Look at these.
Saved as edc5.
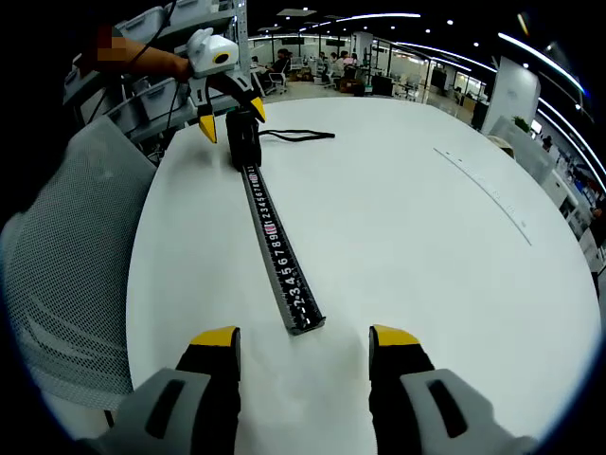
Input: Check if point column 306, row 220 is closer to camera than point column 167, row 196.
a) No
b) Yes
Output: b
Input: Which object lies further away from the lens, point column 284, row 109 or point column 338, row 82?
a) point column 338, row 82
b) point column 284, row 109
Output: a
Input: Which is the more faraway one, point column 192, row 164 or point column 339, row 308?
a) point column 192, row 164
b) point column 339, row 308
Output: a
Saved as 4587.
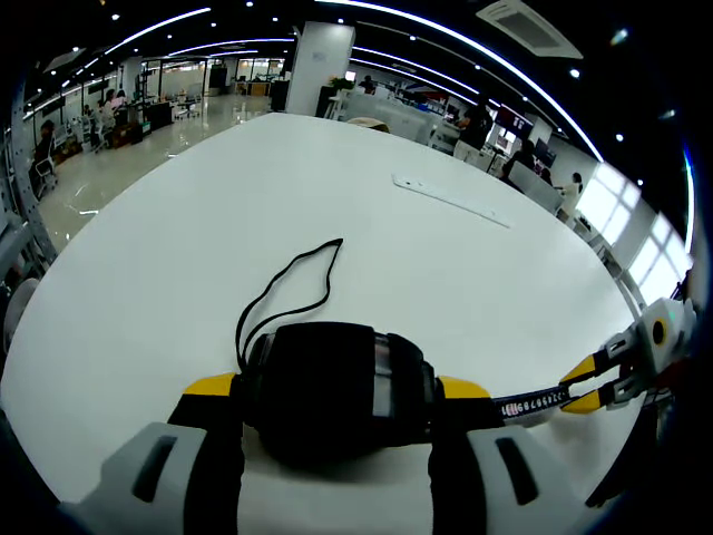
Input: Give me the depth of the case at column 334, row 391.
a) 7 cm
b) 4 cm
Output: a
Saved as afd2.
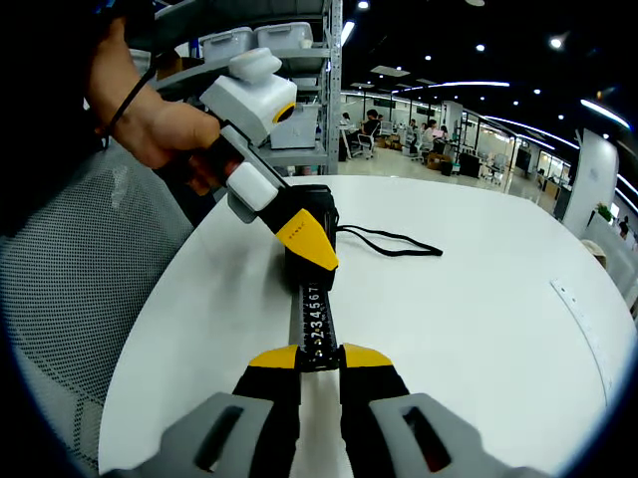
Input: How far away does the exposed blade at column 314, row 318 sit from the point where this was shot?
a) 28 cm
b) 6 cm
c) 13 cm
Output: c
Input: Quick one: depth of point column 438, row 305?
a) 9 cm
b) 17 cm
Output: b
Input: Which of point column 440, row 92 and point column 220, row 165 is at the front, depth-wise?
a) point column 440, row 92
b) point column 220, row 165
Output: b
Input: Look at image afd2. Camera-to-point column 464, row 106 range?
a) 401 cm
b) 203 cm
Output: a
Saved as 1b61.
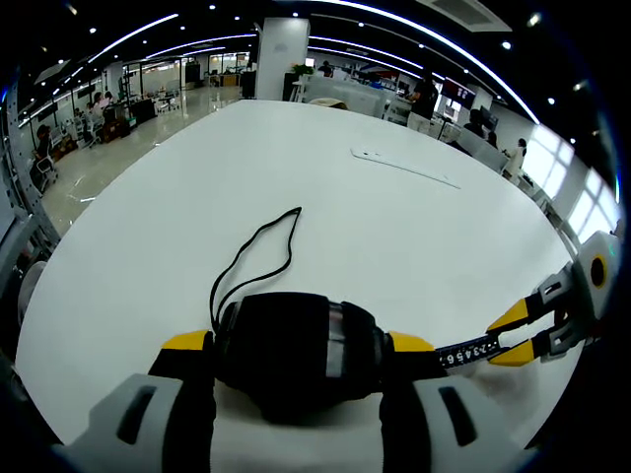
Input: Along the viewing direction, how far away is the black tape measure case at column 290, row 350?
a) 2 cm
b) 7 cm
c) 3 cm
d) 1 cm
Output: b
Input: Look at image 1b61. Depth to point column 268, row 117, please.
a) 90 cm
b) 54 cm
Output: b
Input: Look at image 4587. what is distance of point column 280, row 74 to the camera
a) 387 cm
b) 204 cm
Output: a
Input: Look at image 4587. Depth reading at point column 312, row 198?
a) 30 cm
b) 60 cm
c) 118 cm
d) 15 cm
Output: a
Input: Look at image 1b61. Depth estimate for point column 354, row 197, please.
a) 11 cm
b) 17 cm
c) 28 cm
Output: c
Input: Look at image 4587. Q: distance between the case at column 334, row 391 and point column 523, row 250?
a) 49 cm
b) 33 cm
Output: a
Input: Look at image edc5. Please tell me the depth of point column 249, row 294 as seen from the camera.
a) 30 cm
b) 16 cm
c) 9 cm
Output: b
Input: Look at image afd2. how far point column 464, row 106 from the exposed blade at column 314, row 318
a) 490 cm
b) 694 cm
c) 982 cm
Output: b
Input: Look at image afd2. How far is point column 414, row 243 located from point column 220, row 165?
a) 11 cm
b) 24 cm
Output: b
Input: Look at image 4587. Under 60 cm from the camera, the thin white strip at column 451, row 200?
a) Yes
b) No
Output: a
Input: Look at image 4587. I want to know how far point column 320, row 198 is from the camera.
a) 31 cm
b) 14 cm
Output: a
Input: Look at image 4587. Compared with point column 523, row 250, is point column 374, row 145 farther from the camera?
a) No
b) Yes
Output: b
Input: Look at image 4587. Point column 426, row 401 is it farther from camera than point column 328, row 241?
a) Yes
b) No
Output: b
